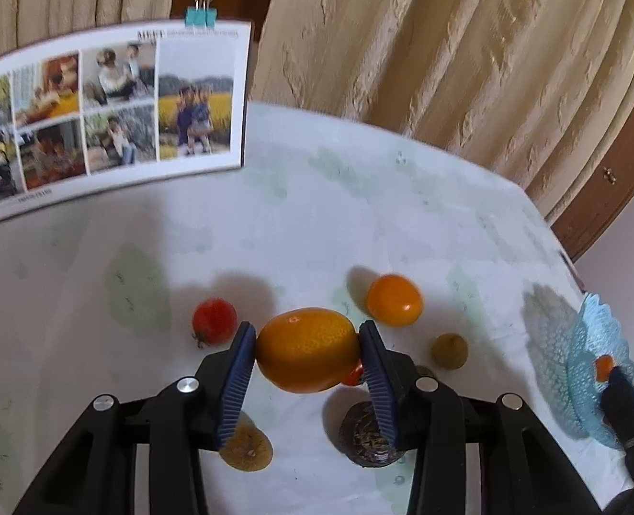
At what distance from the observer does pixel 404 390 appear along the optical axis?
7.4 cm

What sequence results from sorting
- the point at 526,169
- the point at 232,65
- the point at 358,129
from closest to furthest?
the point at 232,65 → the point at 358,129 → the point at 526,169

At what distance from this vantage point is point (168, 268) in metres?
0.185

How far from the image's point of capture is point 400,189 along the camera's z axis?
336 millimetres

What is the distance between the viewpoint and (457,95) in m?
0.560

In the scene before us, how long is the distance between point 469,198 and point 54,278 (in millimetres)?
488

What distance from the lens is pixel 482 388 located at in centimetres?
19.8

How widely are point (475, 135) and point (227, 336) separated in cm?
87.0

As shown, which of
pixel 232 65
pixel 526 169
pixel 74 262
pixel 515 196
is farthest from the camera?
pixel 526 169

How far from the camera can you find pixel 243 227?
0.228m

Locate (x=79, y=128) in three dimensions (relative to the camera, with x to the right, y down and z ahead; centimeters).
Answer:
(-19.0, -10.3, 16.1)

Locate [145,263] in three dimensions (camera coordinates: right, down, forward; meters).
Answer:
(-0.119, 0.005, 0.181)

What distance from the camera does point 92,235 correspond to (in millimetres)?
177

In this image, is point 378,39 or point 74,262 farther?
point 378,39

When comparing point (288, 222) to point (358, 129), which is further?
point (358, 129)

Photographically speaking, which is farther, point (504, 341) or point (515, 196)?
point (515, 196)

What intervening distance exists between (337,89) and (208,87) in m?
0.367

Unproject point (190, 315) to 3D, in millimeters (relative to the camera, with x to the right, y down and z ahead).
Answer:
(-79, 37, 170)

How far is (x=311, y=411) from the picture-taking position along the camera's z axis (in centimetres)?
15.7

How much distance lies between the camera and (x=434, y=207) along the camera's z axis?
1.107 ft

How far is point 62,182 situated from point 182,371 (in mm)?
191

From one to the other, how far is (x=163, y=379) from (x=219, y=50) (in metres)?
0.251

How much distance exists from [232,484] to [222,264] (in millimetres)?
145
